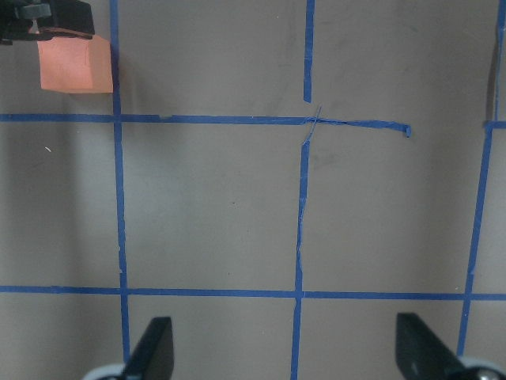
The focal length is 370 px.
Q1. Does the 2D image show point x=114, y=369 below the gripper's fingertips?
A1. yes

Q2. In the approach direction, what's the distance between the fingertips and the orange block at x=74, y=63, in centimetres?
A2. about 25.9 centimetres

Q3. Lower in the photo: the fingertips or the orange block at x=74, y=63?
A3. the fingertips

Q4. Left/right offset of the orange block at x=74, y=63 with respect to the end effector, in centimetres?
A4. left 21.2 centimetres

